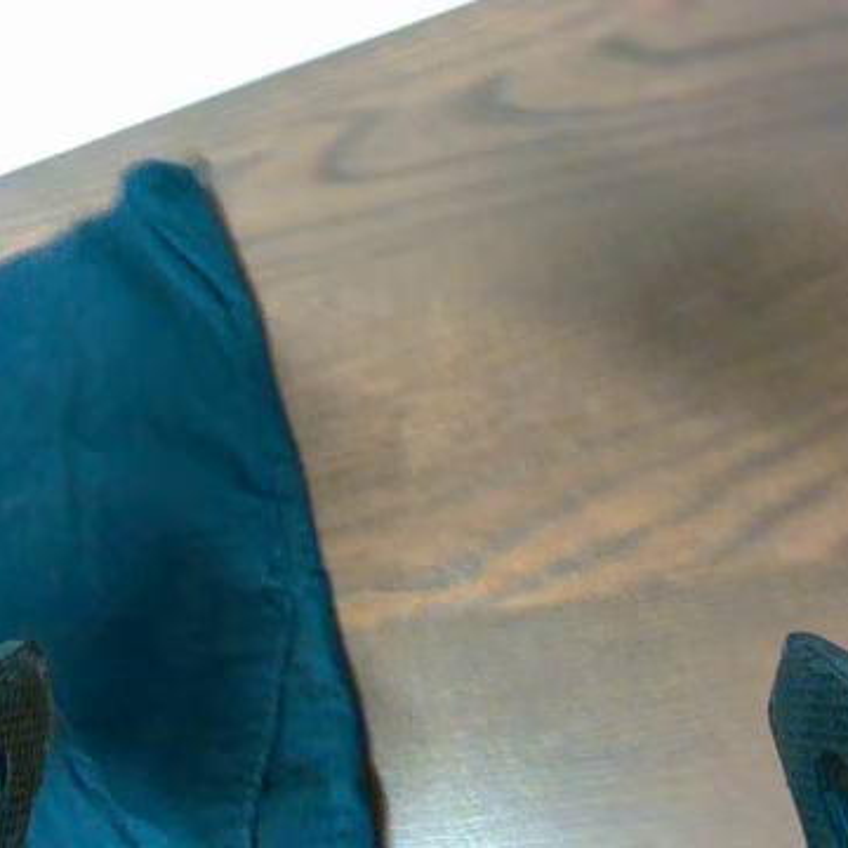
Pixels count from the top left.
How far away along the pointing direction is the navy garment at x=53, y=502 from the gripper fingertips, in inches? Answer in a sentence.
Only counting the approach direction, the navy garment at x=53, y=502 is forward of the fingertip plane by 11.5 in.

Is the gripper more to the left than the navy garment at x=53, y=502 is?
No.

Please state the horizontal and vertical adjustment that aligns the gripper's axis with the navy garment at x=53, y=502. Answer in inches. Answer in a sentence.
It's 7.8 in left and 5.7 in down in the gripper's frame.

